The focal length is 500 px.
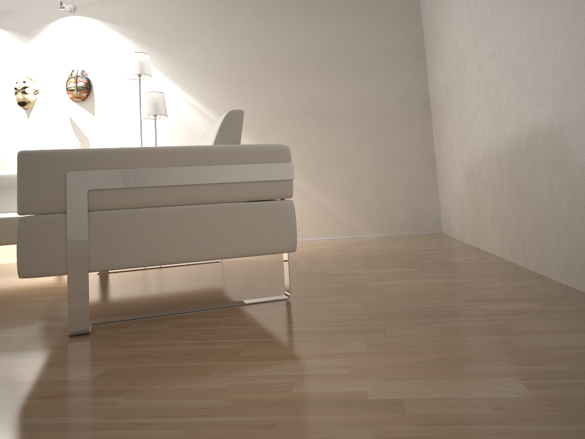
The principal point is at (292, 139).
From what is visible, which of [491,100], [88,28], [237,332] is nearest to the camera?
[237,332]

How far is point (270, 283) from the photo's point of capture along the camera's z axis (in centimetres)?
226

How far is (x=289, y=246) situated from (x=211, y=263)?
152 cm

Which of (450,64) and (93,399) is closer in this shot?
(93,399)

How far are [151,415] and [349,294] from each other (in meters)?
1.11

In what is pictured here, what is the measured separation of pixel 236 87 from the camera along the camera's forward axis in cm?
465

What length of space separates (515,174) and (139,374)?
6.00 ft

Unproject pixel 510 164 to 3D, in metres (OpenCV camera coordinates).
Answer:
(1.02, 0.12, 2.35)

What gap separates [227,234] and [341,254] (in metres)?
1.67

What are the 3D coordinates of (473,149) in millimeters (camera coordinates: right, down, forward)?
(1095, 61, 3029)

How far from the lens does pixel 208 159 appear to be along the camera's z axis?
1.72 meters

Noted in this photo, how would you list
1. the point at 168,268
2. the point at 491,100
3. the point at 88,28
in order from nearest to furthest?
the point at 491,100, the point at 168,268, the point at 88,28

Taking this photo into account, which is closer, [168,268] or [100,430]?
[100,430]

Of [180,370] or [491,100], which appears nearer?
[180,370]

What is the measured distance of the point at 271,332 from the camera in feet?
4.66

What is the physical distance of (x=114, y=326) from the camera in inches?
63.7

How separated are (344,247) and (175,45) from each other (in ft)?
8.25

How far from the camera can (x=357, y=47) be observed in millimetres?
4554

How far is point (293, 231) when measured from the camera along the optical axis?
1.78 meters

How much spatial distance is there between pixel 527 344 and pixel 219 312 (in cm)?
98

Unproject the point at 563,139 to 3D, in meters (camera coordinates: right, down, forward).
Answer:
(0.95, 0.00, 1.75)

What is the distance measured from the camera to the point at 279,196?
1.79 metres

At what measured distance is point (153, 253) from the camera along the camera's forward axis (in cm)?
162
